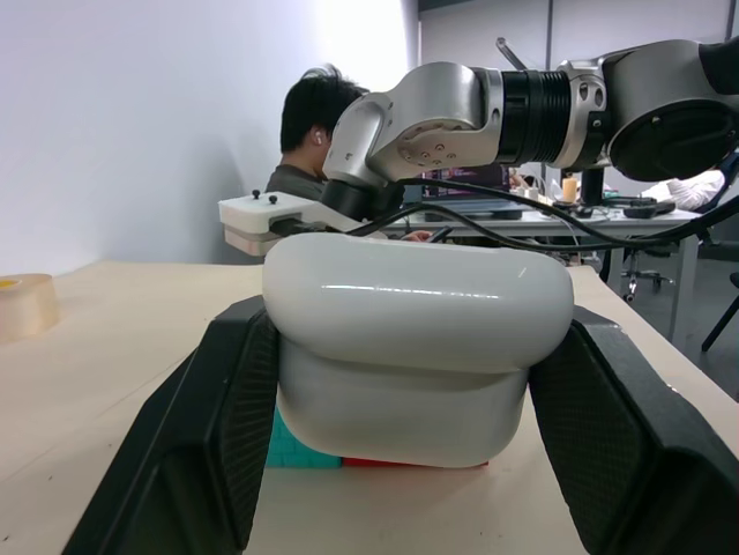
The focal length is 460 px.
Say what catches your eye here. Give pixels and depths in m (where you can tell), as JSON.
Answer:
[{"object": "person", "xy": [312, 128]}, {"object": "case", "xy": [415, 348], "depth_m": 0.074}]

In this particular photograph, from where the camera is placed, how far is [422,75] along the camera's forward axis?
279 mm

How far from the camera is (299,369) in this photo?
0.274ft

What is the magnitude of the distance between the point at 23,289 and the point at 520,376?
23.42 inches

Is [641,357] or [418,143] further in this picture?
[418,143]

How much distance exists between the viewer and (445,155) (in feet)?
0.97

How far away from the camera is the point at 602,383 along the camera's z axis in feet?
0.22

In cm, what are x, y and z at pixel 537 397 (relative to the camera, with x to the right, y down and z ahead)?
(3.4, 2.3, 9.0)

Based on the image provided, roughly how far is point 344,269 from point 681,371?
0.39 metres

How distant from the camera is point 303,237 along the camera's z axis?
0.08 meters

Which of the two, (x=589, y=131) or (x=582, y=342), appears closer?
(x=582, y=342)

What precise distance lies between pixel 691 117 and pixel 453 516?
0.25 m

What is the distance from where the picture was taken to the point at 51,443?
0.30 meters

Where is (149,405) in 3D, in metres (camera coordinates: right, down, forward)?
(-0.030, 0.018, 0.063)

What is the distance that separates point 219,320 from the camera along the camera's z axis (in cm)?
7.9

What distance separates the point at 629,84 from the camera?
10.38 inches

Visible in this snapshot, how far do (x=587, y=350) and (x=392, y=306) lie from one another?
0.105 ft
